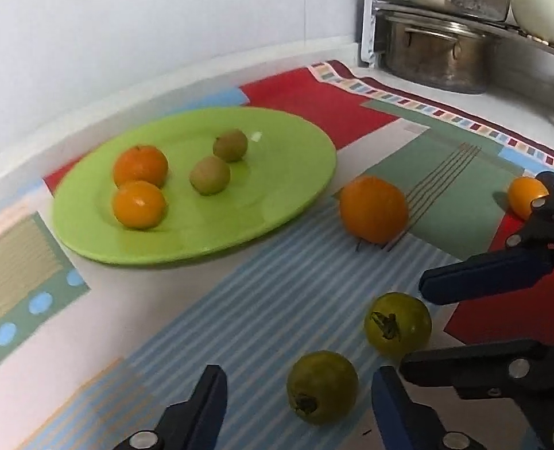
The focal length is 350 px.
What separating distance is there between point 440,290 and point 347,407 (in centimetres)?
6.4

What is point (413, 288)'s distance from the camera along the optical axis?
0.172 meters

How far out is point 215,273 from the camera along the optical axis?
0.187 m

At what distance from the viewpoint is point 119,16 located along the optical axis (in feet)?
0.911

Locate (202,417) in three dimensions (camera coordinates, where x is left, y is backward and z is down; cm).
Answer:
(2.0, -8.2, 5.0)

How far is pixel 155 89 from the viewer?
340mm

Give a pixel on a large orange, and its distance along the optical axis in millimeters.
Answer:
(374, 209), 181 millimeters

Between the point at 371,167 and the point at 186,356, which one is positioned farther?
the point at 371,167

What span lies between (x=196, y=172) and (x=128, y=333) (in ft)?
0.379

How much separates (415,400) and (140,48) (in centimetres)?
37.5

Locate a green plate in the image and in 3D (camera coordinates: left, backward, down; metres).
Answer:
(189, 244), at (0.047, -0.184, 0.009)

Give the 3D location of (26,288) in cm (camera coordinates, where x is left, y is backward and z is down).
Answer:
(16.5, -18.6, 3.4)

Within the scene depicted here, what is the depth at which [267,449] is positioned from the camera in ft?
0.369

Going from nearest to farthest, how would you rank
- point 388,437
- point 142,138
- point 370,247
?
point 388,437 → point 370,247 → point 142,138

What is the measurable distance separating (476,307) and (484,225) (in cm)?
7.8

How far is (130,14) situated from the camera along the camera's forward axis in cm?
28.5

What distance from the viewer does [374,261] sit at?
189 mm

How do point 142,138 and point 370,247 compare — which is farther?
point 142,138

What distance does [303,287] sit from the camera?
17.6cm
